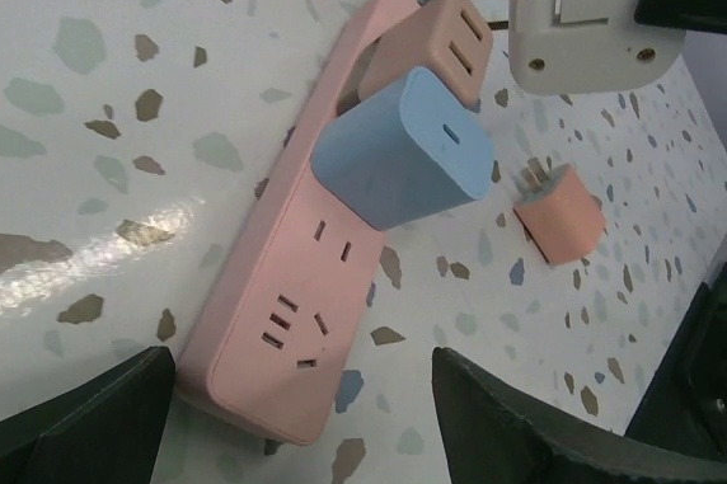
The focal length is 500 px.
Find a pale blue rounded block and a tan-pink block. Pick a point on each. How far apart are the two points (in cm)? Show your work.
Pale blue rounded block: at (403, 158), depth ≈ 14.6 cm
Tan-pink block: at (445, 37), depth ≈ 15.7 cm
Offset in the image plane ≈ 4.4 cm
Depth offset = 15.7 - 14.6 = 1.1 cm
Distance = √(offset in the image plane² + depth offset²) = √(4.4² + 1.1²) = 4.5 cm
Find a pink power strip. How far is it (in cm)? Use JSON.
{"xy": [262, 363], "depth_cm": 14.3}
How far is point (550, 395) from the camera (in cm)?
26.6
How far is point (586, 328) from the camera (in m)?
0.302
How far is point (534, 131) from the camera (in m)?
0.321
